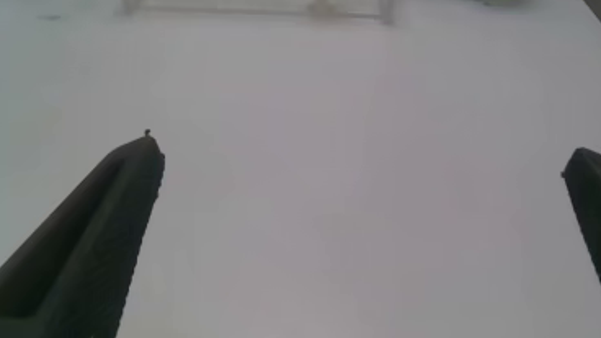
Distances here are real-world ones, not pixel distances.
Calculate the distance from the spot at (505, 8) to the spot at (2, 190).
442 millimetres
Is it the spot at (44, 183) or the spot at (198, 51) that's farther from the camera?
The spot at (198, 51)
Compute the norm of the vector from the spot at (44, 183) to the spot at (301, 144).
158 millimetres
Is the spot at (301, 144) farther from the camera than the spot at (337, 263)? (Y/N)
Y
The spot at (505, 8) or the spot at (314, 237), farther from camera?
The spot at (505, 8)
